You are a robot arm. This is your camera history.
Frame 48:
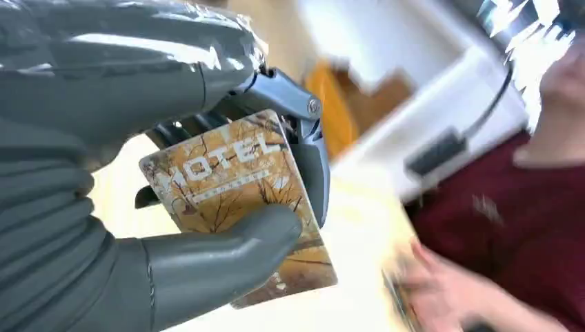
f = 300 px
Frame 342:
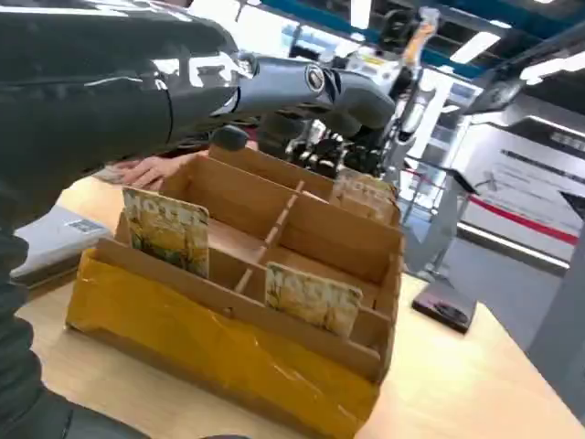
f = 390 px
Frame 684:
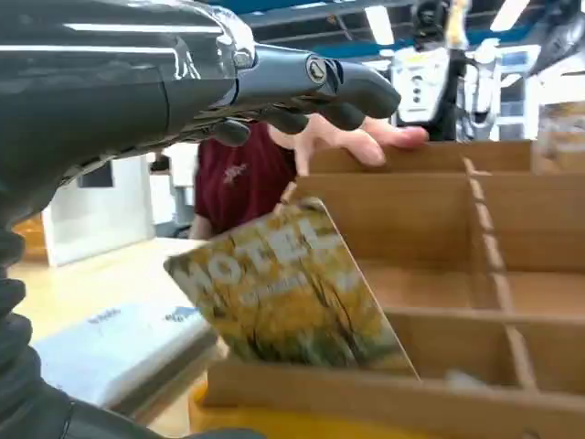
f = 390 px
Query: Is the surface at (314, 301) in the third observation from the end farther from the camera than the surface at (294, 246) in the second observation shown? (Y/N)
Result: N.
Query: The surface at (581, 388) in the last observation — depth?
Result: 4.4 inches.
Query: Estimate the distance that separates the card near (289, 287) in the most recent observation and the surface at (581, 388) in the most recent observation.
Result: 3.5 inches.
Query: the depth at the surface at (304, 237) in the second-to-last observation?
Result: 12.9 inches.
